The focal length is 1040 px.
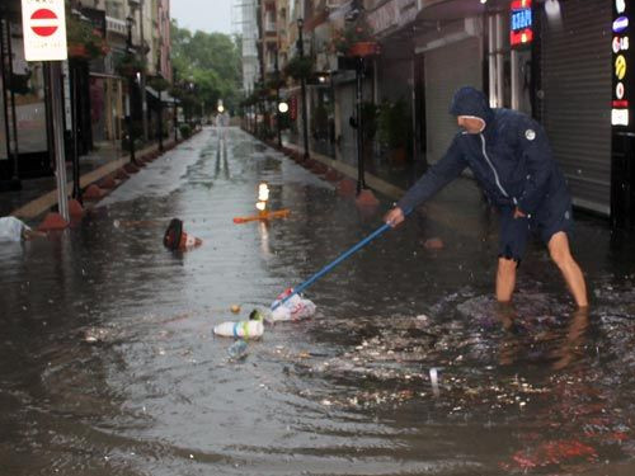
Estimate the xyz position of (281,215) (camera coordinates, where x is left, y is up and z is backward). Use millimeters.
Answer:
(522, 330, -15032)

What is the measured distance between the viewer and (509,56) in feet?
58.6

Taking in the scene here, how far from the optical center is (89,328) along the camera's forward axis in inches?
299

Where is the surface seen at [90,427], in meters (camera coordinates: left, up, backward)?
(1.15, -0.96, -5.28)

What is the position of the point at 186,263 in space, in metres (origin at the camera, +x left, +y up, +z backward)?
(1.36, -0.26, -10.74)

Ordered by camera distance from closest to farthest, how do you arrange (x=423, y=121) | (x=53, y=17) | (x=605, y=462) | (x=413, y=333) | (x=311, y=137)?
1. (x=605, y=462)
2. (x=413, y=333)
3. (x=53, y=17)
4. (x=423, y=121)
5. (x=311, y=137)

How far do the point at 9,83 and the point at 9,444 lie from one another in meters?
19.1

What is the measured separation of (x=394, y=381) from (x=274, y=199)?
12.1 m

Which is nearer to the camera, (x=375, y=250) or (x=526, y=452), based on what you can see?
(x=526, y=452)

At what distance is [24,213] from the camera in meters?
16.2

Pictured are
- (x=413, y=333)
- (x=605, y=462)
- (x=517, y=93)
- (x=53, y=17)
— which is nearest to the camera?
(x=605, y=462)

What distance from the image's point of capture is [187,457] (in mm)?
4812

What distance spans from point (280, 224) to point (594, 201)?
14.1 feet

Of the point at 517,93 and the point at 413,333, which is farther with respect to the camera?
the point at 517,93

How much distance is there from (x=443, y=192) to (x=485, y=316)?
10535 mm

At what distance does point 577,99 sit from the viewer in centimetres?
1481

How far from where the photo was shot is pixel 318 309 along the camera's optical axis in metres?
8.10

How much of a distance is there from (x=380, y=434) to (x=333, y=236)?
7626 millimetres

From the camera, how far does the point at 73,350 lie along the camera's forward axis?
22.6 ft

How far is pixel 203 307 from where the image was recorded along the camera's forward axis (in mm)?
8248

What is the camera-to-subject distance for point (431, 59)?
26164 mm

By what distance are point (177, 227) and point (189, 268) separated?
5.06 feet

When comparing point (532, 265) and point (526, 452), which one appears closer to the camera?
point (526, 452)
